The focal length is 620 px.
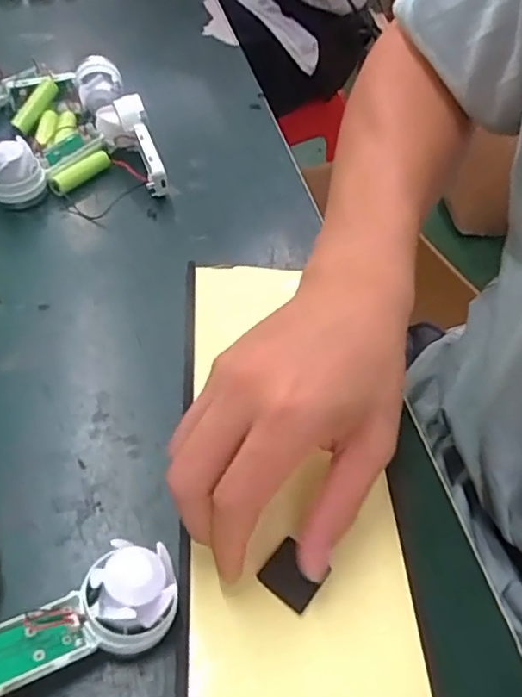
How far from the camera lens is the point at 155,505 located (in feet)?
0.990

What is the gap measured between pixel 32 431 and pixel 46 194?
199 millimetres

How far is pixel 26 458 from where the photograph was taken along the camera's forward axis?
12.20 inches

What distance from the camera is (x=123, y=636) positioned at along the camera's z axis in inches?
9.57

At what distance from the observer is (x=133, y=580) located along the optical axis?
24.1cm

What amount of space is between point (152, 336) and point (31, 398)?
80 mm

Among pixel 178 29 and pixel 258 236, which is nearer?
pixel 258 236

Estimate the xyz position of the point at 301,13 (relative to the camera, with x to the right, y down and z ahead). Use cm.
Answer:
(6.0, -50.3, 93.7)

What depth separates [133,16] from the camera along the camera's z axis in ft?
2.160

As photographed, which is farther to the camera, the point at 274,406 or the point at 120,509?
the point at 120,509

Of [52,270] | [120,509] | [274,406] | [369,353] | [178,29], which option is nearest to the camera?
[274,406]

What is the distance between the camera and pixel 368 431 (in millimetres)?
268

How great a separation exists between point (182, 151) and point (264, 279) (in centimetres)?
14.9

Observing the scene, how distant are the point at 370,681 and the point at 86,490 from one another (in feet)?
0.516

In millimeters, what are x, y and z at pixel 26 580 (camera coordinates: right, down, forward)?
(-107, 106, 275)

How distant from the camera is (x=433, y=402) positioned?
467mm

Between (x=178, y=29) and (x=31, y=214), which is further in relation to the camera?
(x=178, y=29)

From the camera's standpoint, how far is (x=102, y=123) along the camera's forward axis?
46.6 cm

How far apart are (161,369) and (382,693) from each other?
0.198m

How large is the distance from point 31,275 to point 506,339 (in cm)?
28.7

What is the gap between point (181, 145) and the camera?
500 millimetres

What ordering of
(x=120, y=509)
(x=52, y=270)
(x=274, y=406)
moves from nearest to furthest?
(x=274, y=406), (x=120, y=509), (x=52, y=270)

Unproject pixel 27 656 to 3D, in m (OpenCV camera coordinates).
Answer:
(-0.091, 0.121, 0.235)
